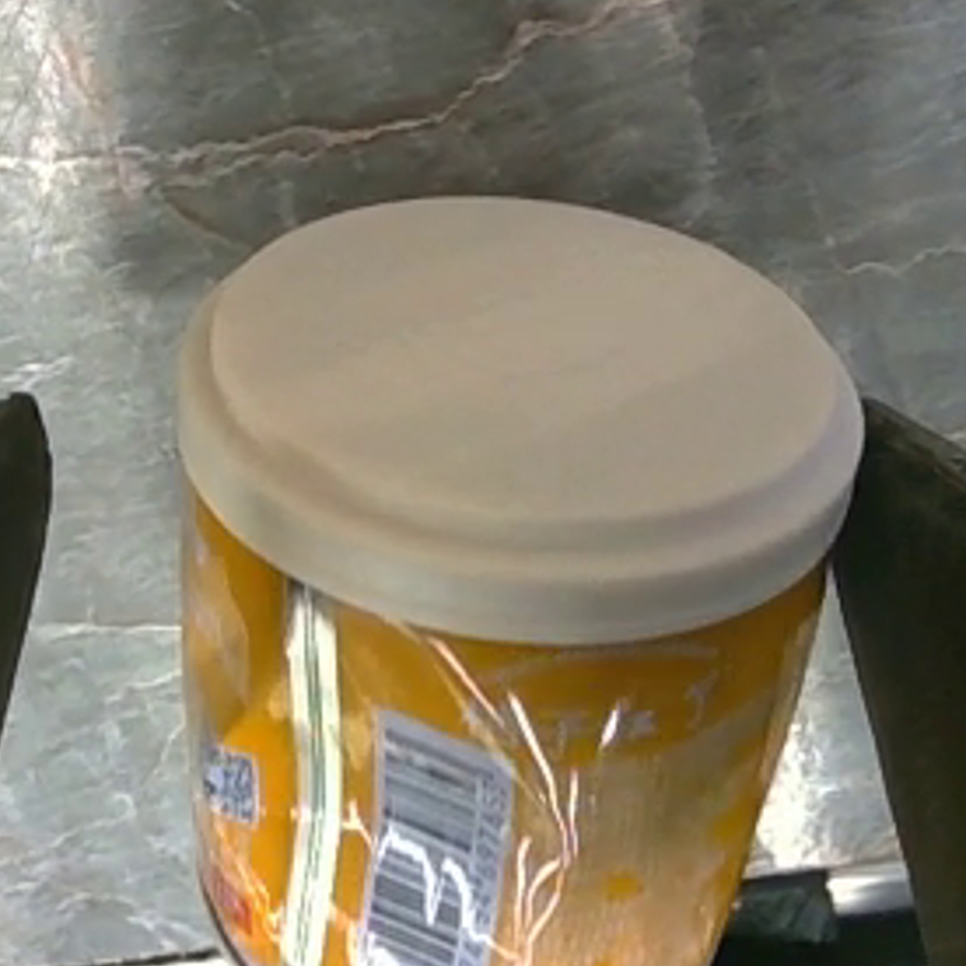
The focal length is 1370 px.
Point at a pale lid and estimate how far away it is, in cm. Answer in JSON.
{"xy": [484, 414], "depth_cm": 11.8}
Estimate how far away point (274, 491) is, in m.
0.11
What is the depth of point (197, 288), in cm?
16.9
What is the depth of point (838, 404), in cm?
12.4
